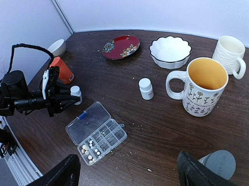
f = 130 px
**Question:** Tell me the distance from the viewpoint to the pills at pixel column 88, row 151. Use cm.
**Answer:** 30.9cm

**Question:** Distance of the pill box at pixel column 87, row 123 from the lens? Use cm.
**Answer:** 36.0cm

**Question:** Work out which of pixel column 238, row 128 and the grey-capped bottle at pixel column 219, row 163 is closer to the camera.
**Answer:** the grey-capped bottle at pixel column 219, row 163

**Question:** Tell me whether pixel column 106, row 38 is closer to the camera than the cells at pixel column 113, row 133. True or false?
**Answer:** false

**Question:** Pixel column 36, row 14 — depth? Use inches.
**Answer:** 22.4in

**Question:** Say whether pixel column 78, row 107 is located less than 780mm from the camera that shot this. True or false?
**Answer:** true

